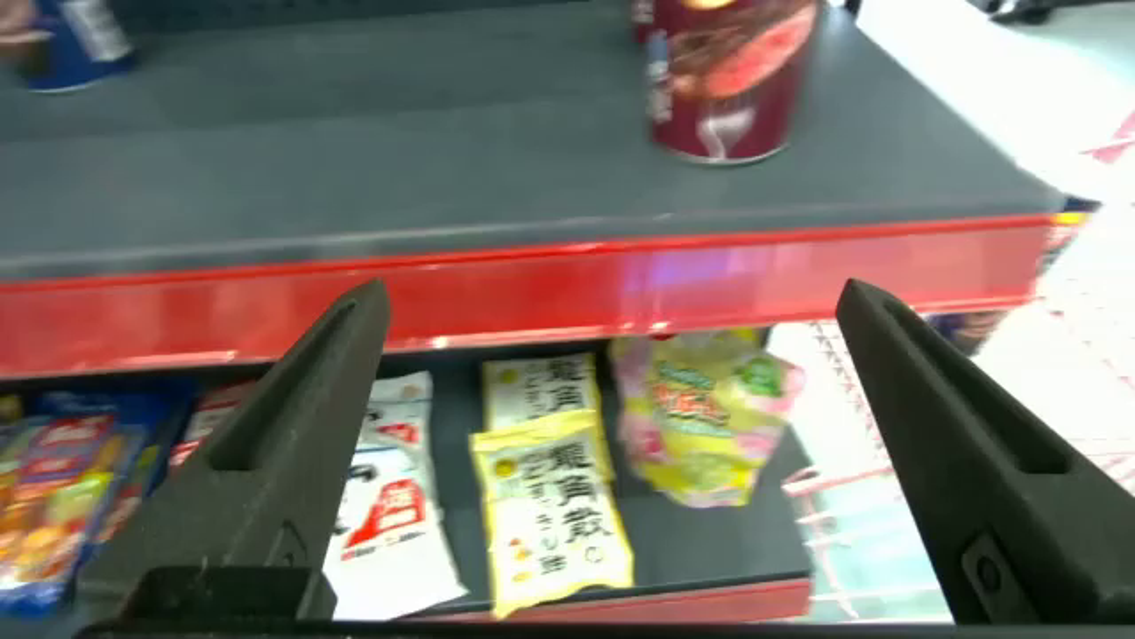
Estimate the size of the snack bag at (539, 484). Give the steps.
Actual span ≈ 17.8 cm
Edge pixels: (525, 422), (565, 595)
Span in pixels = sqrt((565 - 525)^2 + (595 - 422)^2) = 178 px
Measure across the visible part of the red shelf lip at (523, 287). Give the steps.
Actual span ≈ 3.7 cm
Edge pixels: (521, 248), (528, 341)
Span in pixels = sqrt((528 - 521)^2 + (341 - 248)^2) = 93 px
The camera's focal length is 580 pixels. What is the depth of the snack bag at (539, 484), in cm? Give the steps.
Depth = focal length * actual span / span in pixels = 580 * 17.8 / 178 = 58.0 cm
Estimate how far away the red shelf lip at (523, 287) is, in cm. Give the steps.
Depth = focal length * actual span / span in pixels = 580 * 3.7 / 93 = 23.1 cm
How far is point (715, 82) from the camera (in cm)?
24.2
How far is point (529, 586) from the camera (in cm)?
50.6
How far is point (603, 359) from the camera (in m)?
0.69
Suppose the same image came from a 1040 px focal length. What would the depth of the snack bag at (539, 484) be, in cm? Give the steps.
Depth = focal length * actual span / span in pixels = 1040 * 17.8 / 178 = 104.0 cm
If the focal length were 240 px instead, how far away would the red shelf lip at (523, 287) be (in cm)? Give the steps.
Depth = focal length * actual span / span in pixels = 240 * 3.7 / 93 = 9.5 cm
